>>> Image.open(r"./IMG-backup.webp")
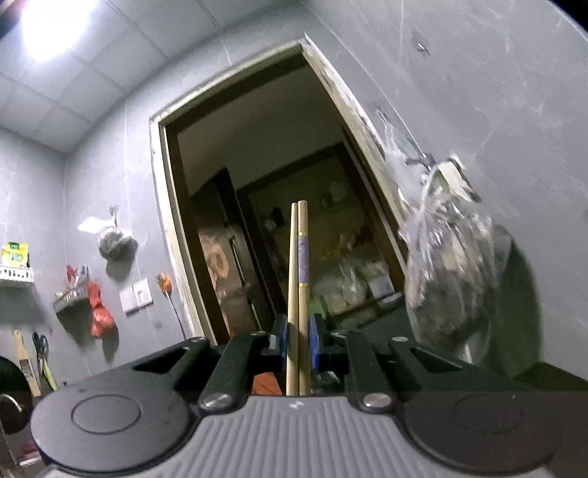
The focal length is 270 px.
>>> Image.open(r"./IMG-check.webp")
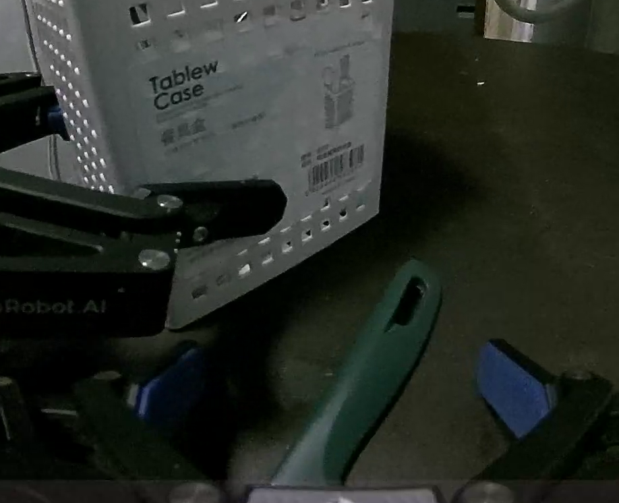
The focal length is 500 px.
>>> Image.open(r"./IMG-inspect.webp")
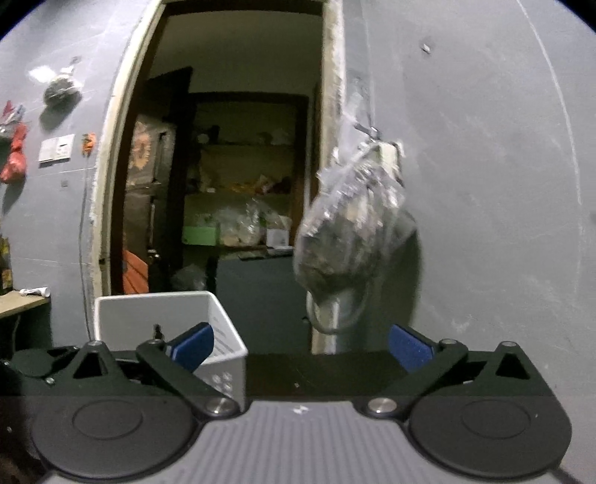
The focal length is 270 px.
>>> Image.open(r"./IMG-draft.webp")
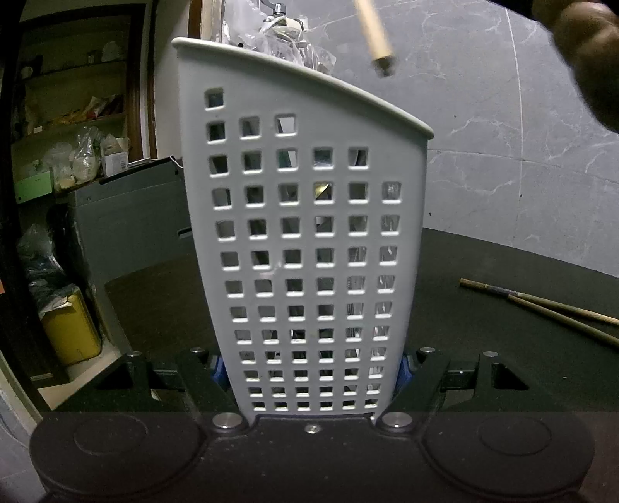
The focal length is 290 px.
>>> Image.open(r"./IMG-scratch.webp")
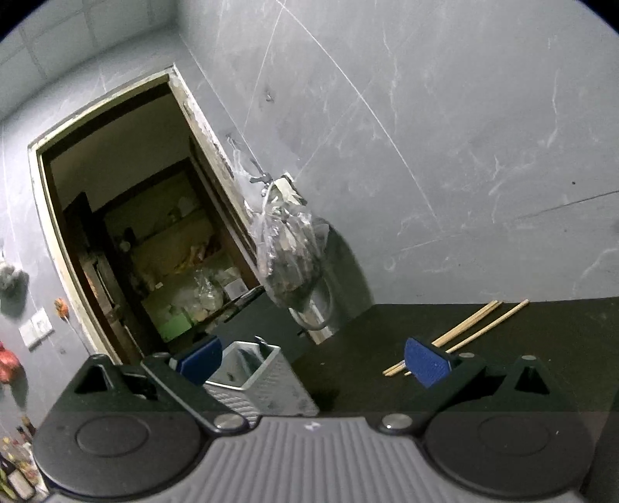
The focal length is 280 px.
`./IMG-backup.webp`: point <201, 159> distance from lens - 175 centimeters
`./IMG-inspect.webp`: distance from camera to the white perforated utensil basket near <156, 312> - 23 centimeters
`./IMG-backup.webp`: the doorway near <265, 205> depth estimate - 220 centimeters
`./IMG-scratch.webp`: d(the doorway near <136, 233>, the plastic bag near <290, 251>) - 185 centimeters
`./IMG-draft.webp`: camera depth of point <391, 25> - 39 centimeters
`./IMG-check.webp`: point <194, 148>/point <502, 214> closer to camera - point <194, 148>
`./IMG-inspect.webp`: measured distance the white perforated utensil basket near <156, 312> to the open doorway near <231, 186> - 181 centimeters
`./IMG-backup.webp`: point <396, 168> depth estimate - 65 centimeters
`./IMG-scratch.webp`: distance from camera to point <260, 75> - 66 centimeters
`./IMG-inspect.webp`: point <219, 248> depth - 190 centimeters
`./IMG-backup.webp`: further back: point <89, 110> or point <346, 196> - point <346, 196>
